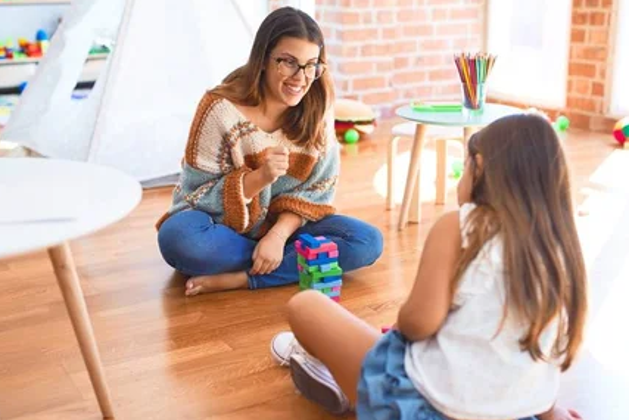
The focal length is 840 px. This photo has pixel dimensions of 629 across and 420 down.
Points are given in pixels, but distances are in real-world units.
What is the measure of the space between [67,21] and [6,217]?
2115 mm

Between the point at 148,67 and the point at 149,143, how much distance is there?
26 centimetres

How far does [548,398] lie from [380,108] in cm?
298

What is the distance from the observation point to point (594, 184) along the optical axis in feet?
9.29

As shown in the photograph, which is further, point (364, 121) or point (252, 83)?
point (364, 121)

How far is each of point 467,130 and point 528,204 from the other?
119cm

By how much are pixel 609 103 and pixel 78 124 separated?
2273 millimetres

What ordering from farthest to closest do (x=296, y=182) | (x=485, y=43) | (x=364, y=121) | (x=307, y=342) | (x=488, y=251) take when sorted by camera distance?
(x=485, y=43) → (x=364, y=121) → (x=296, y=182) → (x=307, y=342) → (x=488, y=251)

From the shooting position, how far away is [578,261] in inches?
43.4

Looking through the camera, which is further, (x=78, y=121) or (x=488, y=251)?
(x=78, y=121)

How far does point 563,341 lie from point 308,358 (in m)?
0.45

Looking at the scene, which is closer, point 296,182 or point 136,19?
point 296,182

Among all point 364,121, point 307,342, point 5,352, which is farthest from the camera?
point 364,121

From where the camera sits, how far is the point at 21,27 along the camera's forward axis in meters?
5.05

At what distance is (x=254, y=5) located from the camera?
465 cm

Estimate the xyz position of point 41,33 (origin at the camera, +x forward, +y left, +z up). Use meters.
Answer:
(4.97, 1.59, 1.03)

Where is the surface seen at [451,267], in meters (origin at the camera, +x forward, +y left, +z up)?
(1.10, -0.18, -0.08)

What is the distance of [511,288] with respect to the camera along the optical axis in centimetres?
108

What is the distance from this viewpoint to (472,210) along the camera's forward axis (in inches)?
43.1

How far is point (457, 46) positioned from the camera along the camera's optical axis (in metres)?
4.27

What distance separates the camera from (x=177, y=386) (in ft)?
4.79

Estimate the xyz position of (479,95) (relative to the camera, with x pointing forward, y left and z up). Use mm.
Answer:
(2200, -431, 300)

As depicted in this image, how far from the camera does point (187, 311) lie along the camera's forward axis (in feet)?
5.91
